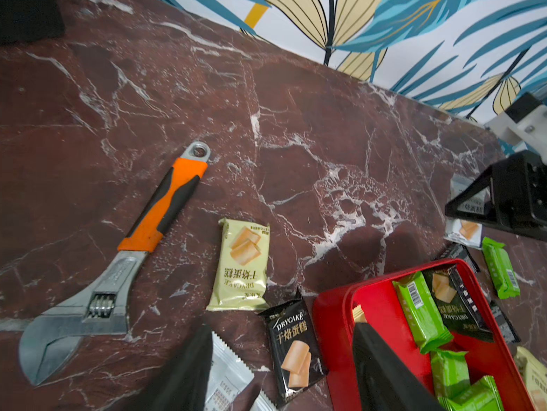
Is a rightward move of the cream packet seen at (x=239, y=289) required to bring it in line with the stationary gripper? Reply YES or NO. -> YES
Gripper needs to line up with the red storage box seen at (x=489, y=357). Right or left? -> right
Would translating the white packet seen at (x=232, y=376) in the image's +x direction increase its horizontal distance from the gripper? Reply YES or NO. -> NO
To put the black packet seen at (x=288, y=316) where the red storage box seen at (x=489, y=357) is, should it go right or left in the photo? -> right
To land on the white packet seen at (x=232, y=376), should the cream packet seen at (x=239, y=289) move up or down on screen? -> down
If someone slid the red storage box seen at (x=489, y=357) over to the cream packet seen at (x=239, y=289), would it travel up or down in the frame? -> up
